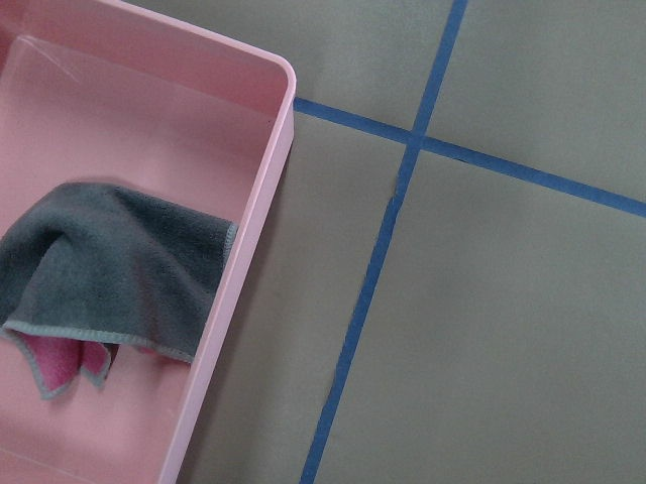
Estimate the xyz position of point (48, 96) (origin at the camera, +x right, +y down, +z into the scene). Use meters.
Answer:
(-0.206, -0.108, 0.348)

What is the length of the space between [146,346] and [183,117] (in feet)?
0.546

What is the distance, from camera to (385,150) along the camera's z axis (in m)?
0.345

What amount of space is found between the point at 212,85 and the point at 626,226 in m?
0.316

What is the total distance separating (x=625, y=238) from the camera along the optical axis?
341 mm

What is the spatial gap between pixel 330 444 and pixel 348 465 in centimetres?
2.1

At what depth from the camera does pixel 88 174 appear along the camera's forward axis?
1.145 feet

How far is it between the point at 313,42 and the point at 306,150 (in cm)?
8.0

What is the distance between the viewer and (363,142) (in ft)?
1.133

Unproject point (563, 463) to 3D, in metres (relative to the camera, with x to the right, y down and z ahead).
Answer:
(0.176, 0.164, 0.342)

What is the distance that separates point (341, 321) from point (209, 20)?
0.803 feet

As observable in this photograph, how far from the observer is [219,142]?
34.6cm

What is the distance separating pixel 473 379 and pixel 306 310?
134 mm

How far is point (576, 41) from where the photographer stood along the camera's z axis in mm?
341

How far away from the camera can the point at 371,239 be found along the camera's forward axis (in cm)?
34.6

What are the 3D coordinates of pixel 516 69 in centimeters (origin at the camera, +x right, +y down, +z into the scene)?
(14.1, -12.6, 34.2)

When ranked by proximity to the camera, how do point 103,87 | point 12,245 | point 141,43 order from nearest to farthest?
1. point 141,43
2. point 12,245
3. point 103,87

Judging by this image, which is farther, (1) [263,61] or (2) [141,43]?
(2) [141,43]

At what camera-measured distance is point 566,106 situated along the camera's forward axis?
34.1 centimetres

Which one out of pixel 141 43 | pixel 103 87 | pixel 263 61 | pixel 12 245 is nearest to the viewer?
pixel 263 61

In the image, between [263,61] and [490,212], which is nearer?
[263,61]

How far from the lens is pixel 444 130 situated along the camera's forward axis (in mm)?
344

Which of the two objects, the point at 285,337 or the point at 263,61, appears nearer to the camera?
the point at 263,61
